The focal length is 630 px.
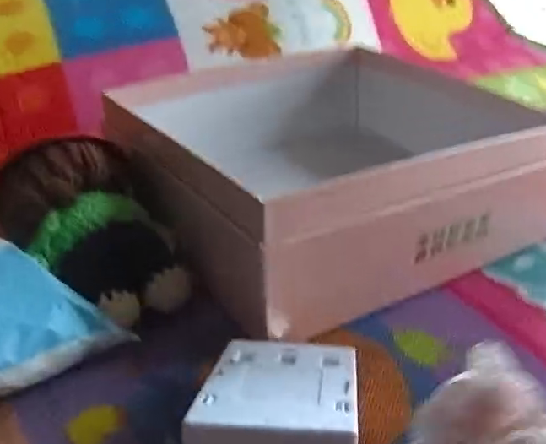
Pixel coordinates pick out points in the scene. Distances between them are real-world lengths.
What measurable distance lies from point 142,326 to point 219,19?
335 millimetres

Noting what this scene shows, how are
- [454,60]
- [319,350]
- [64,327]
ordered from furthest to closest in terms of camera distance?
[454,60]
[64,327]
[319,350]

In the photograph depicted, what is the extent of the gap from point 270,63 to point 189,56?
0.357 ft

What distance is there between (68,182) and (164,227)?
0.05 metres

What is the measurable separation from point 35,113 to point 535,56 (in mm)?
517

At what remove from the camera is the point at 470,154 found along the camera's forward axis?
0.878 ft

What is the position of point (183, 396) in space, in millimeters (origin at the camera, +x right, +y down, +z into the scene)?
(-34, 65, 229)

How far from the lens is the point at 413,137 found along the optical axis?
0.43 m

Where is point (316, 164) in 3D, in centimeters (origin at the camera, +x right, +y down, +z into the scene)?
(2.8, -3.9, 41.7)

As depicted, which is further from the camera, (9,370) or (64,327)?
(64,327)

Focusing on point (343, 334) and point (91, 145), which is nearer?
point (343, 334)

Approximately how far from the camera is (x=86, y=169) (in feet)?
0.95

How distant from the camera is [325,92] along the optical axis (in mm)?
448

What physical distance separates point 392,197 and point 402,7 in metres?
0.42

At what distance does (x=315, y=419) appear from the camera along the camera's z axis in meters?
0.15

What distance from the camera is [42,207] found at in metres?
0.28

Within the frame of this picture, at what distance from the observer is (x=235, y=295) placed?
0.26m

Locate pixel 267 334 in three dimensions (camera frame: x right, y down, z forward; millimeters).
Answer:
(-2, 43, 242)

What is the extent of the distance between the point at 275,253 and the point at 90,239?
3.52 inches

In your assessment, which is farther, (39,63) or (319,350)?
(39,63)

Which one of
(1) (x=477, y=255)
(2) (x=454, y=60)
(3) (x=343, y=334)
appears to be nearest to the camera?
(3) (x=343, y=334)

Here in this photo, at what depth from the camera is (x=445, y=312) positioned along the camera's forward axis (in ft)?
0.89

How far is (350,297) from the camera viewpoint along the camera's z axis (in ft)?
0.84
